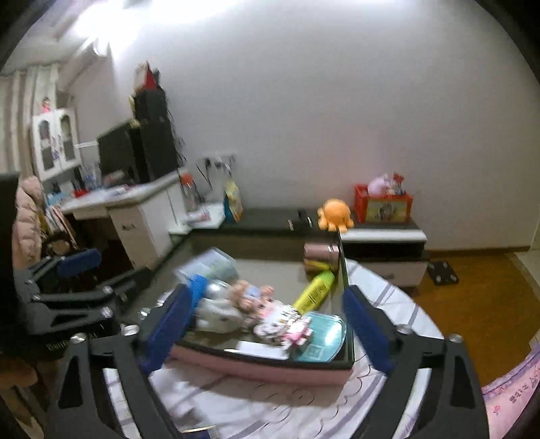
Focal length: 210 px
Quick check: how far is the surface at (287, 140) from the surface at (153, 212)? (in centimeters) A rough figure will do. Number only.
86
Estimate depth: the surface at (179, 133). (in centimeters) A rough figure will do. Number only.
122
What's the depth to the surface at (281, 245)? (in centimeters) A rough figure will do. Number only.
36
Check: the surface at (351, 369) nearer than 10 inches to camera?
yes
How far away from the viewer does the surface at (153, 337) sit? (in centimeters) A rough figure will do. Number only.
7
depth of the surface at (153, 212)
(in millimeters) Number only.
1011
